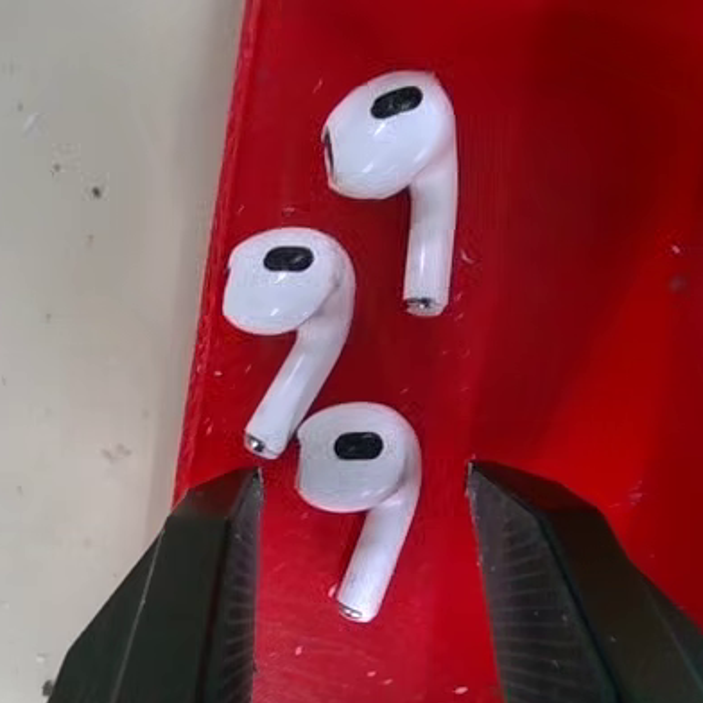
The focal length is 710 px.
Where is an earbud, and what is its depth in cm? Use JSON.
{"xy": [388, 135], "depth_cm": 10.0}
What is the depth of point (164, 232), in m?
0.121
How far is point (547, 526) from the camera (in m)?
0.074
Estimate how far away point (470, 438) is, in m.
0.120
